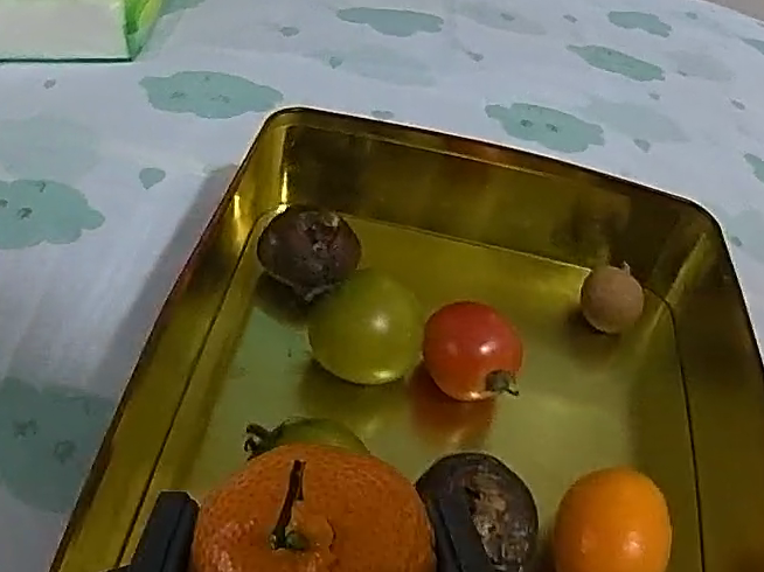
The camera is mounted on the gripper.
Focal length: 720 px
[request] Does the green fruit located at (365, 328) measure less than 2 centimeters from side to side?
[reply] No
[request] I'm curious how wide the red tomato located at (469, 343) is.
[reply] Approximately 3.2 centimeters
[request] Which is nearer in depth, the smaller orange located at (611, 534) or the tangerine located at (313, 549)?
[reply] The tangerine
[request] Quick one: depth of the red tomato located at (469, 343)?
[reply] Approximately 22.0 centimeters
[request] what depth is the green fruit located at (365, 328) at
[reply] Approximately 21.8 centimeters
